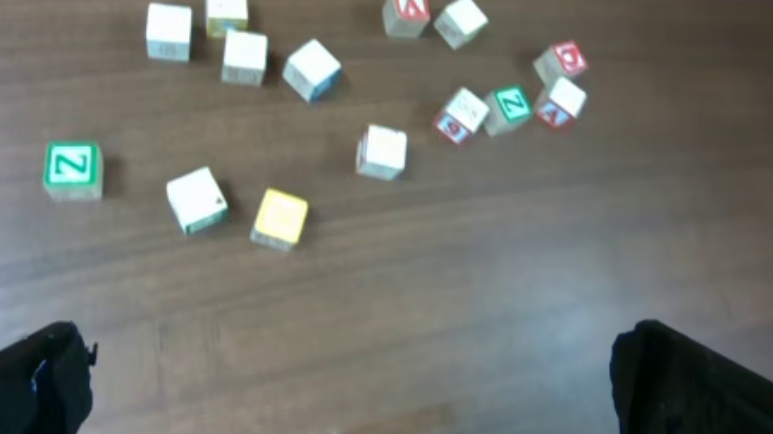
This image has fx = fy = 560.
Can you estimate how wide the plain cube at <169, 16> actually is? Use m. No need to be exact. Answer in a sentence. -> The width across the plain cube at <169, 16> works out to 0.03 metres.
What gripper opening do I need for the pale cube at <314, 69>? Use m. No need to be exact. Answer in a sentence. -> The pale cube at <314, 69> is approximately 0.04 metres in width.
